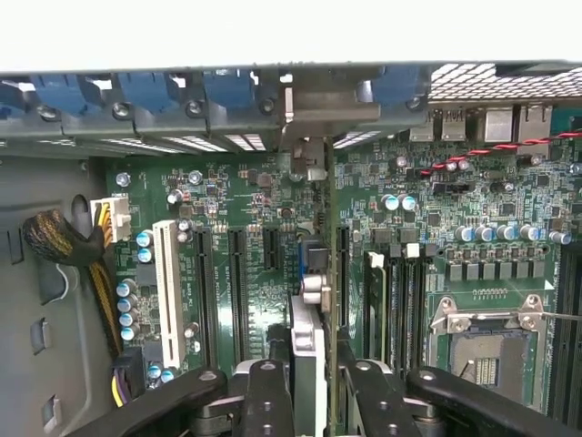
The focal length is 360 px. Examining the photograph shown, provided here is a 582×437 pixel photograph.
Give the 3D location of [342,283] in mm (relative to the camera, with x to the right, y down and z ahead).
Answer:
(31, 36, 216)

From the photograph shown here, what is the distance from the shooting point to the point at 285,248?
0.217 meters

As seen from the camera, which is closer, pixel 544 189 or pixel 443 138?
pixel 443 138

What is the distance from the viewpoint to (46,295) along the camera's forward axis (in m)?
0.164

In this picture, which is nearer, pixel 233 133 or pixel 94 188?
pixel 233 133

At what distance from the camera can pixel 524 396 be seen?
9.22 inches

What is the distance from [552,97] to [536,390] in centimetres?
18.6

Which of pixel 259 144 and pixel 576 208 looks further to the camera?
pixel 576 208

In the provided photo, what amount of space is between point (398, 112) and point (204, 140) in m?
0.068

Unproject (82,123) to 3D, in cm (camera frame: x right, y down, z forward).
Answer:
(-5.8, -2.8, 9.9)

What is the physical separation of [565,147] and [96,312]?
0.297m

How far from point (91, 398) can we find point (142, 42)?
0.685 ft

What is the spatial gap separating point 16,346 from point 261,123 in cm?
13.8

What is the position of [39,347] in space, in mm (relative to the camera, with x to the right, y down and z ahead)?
(-112, 56, 159)

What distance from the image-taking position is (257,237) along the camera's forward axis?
0.707ft

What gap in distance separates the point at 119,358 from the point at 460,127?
0.772 ft

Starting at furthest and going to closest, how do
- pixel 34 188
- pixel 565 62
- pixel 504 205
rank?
pixel 504 205 > pixel 34 188 > pixel 565 62

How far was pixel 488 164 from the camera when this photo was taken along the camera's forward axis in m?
0.214

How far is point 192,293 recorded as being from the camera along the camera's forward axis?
0.218m

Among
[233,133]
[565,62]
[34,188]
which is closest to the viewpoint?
[565,62]

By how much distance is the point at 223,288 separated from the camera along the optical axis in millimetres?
218

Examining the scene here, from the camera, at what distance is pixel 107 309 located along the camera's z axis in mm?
208

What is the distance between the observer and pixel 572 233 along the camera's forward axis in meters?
0.220
